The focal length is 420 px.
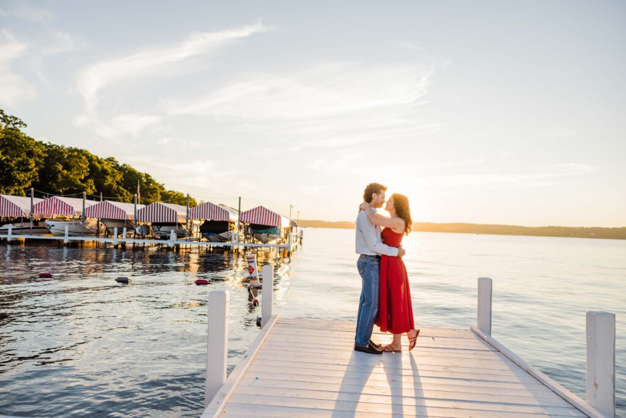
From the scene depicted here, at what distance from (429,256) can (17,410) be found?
56392 millimetres

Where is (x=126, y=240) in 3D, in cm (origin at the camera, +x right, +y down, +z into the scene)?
(-1600, 273, 3638)

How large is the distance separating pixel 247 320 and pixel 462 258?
1803 inches

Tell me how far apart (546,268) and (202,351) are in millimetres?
40483

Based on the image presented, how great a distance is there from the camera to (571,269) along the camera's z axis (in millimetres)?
40406

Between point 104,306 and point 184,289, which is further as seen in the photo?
point 184,289

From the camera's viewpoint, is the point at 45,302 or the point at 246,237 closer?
the point at 45,302

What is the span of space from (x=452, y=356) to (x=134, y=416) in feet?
14.9

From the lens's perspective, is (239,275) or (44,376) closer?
(44,376)

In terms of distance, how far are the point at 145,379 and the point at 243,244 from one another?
28039mm

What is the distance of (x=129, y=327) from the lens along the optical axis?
1054 centimetres

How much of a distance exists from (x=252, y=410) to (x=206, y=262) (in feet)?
84.4

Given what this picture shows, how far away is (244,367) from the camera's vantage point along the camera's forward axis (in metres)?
4.94

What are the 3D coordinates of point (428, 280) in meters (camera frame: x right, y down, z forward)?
(7.55, 4.66, 27.59)

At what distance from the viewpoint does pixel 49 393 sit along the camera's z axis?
21.2ft

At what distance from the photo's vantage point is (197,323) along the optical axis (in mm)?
11391

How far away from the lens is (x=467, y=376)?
16.7ft

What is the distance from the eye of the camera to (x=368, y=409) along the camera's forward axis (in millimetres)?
4090

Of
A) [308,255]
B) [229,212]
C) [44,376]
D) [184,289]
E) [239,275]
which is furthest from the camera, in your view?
[308,255]

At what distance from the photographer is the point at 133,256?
30.7 meters

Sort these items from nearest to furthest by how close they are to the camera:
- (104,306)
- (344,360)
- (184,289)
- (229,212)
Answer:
1. (344,360)
2. (104,306)
3. (184,289)
4. (229,212)

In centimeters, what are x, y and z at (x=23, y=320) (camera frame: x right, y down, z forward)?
(-726, 281, 1062)

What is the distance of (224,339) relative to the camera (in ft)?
15.1
